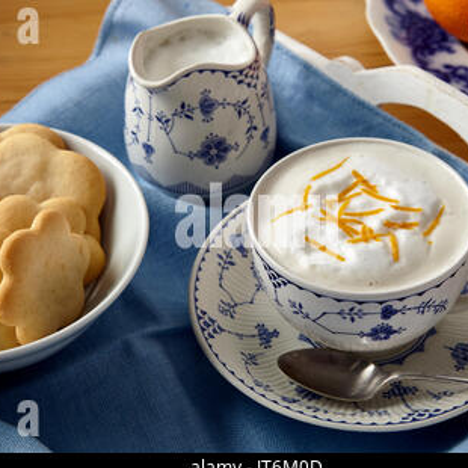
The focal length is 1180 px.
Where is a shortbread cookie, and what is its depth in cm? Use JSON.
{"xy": [41, 277], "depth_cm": 49.6}
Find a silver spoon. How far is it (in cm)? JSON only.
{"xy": [372, 379], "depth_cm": 50.3}
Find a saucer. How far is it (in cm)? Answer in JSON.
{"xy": [400, 403], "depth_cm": 49.8}
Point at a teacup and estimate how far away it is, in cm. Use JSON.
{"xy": [379, 301], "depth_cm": 47.5}
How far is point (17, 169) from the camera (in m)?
0.54
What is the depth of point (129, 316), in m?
0.55
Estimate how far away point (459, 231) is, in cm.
49.3
